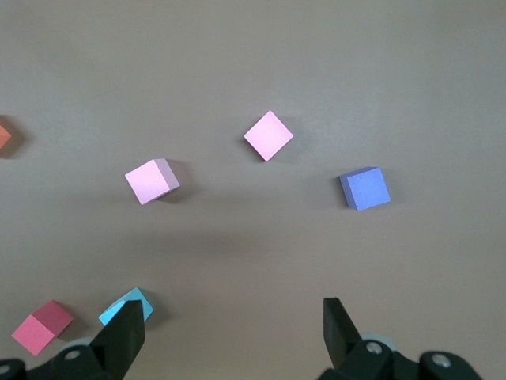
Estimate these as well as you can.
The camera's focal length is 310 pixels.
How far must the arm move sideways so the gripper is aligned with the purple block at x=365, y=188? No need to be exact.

For the purple block at x=365, y=188: 200 millimetres right.

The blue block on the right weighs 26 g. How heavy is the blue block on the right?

26 g

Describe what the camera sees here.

Several small colored blocks are scattered across a plain grayish surface, with black gripper fingers at the bottom edge.

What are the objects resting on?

A plain grayish surface

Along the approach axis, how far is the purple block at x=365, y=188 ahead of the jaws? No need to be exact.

Around 352 millimetres forward.

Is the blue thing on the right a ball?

No, the blue thing on the right is a block with flat faces.

